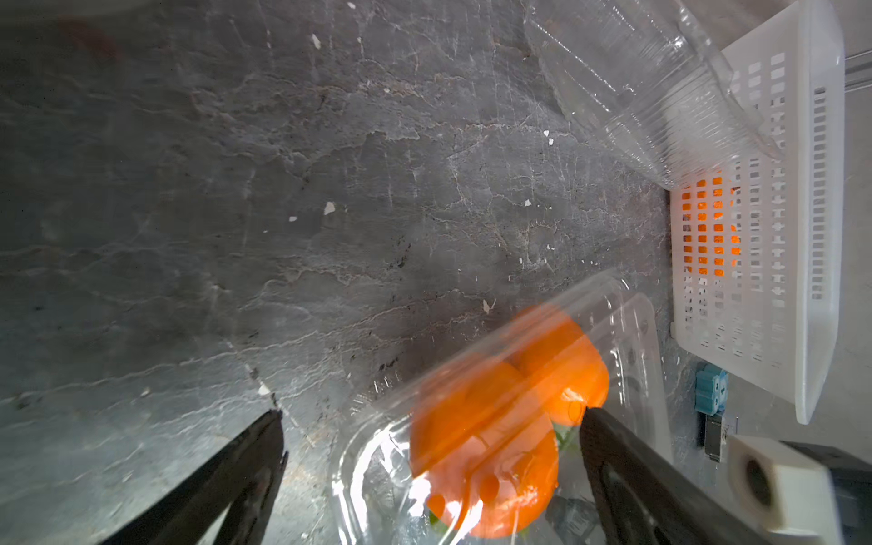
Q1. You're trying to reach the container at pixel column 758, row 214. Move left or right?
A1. I'm going with right.

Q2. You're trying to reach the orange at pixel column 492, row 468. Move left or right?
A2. I'm going with right.

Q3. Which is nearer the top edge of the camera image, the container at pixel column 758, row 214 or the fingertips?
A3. The container at pixel column 758, row 214 is closer to the top edge than the fingertips.

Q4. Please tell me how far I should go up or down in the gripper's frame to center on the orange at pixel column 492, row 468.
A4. Move 2.8 centimeters down.

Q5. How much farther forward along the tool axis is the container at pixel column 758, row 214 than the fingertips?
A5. 19.0 centimeters along the approach axis.

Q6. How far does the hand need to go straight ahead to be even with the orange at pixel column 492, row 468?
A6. 0.7 centimeters from the fingertips.

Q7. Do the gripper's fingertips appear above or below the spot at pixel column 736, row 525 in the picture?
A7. In the picture, the gripper's fingertips are above the spot at pixel column 736, row 525.

